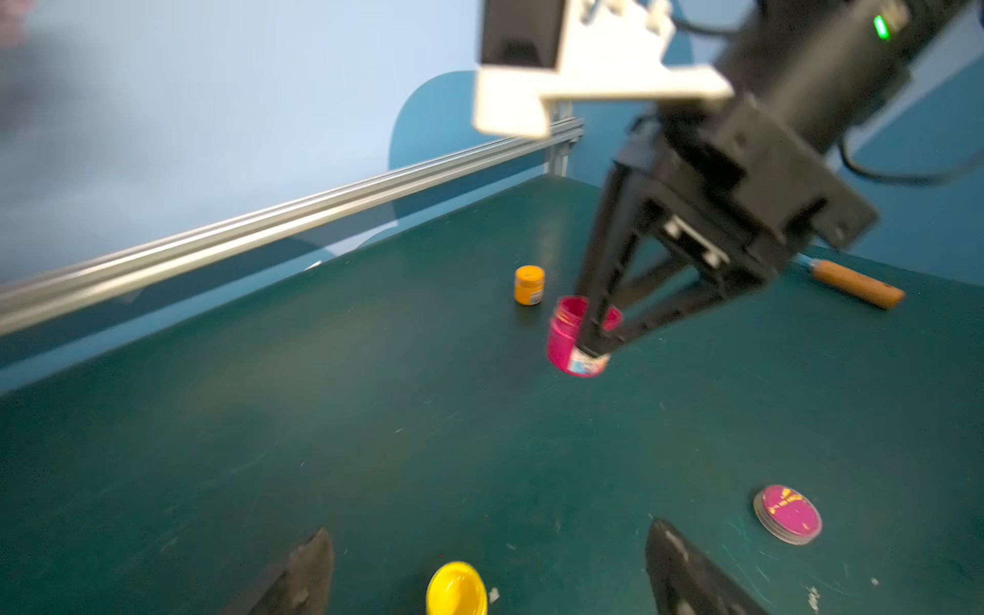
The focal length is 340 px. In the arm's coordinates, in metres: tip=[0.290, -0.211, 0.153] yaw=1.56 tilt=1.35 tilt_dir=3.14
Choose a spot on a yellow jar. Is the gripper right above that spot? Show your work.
Yellow jar: at (457, 588)
Going straight down, the gripper lands: below the picture
Gap right in the picture ≈ -0.019 m
Gap up in the picture ≈ 0.022 m
Picture right, in the arm's axes = (cos(yaw), sin(yaw)) = (cos(1.56), sin(1.56)) = (0.011, 1.000)
Picture up, in the arm's axes = (-sin(yaw), cos(yaw)) = (-1.000, 0.011)
Move = gap right × picture right + gap up × picture up = -0.019 × (0.011, 1.000) + 0.022 × (-1.000, 0.011) = (-0.022, -0.019) m
New position = tip + move = (0.290, -0.211) + (-0.022, -0.019) = (0.268, -0.230) m
Length of the move = √((-0.022)² + (-0.019)²) = 0.029 m
Lined up (within 0.02 m)? 0.029 ≥ 0.02, so no
